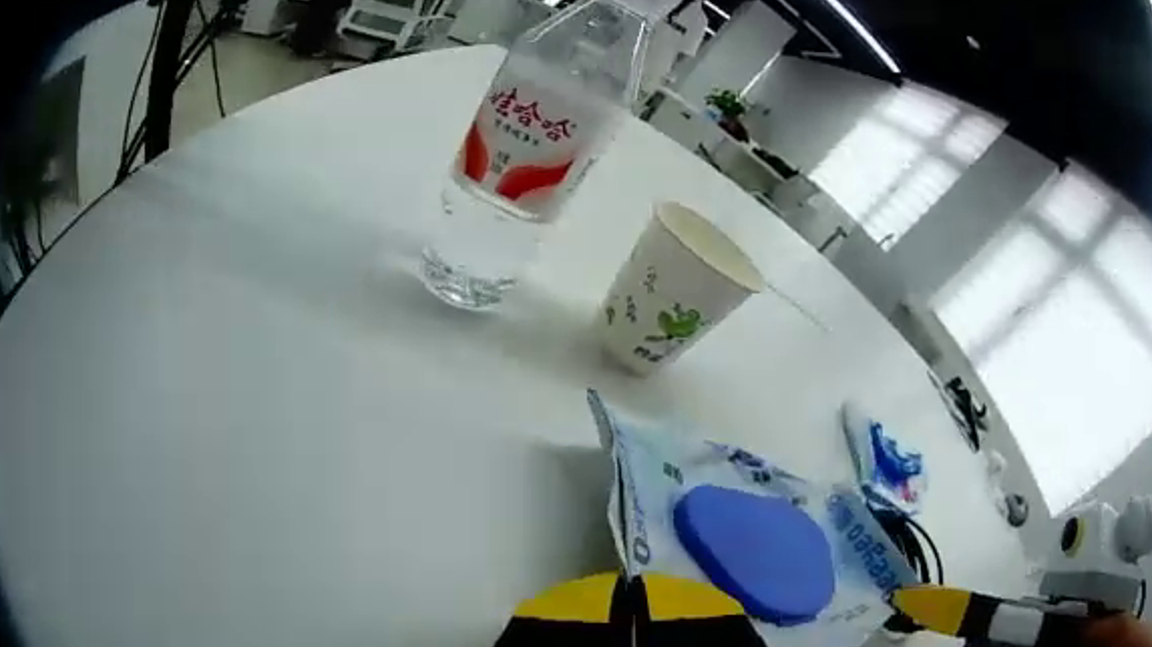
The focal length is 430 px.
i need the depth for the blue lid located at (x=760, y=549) 18.1 cm
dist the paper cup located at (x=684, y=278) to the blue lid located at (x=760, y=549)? 13.1 cm
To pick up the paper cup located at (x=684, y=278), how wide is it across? 5.7 cm
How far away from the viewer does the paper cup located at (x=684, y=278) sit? 19.3 cm
